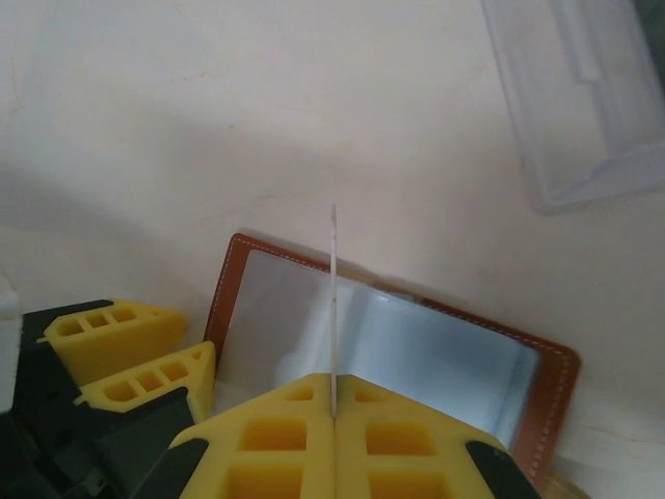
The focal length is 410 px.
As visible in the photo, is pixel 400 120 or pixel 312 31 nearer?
pixel 400 120

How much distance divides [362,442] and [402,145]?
141mm

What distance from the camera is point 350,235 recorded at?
185 millimetres

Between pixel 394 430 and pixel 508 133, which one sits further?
pixel 508 133

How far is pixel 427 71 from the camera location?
0.586 ft

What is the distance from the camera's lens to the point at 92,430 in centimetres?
13.9

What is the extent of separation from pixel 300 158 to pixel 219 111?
0.063 metres

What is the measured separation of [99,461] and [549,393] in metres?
0.158

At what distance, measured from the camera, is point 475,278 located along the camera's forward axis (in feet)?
0.525

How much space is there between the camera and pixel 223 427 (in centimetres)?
6.7

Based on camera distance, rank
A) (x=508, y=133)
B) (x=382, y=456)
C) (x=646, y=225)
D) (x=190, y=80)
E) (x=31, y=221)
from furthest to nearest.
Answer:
(x=31, y=221)
(x=190, y=80)
(x=508, y=133)
(x=646, y=225)
(x=382, y=456)

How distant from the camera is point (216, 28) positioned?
0.236 metres

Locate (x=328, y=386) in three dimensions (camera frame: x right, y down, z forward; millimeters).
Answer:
(0, 28, 84)

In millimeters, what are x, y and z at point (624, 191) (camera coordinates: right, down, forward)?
(104, -20, 143)

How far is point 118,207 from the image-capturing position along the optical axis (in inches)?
9.91

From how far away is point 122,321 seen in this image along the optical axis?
202mm

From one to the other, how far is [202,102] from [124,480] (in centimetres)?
19.0
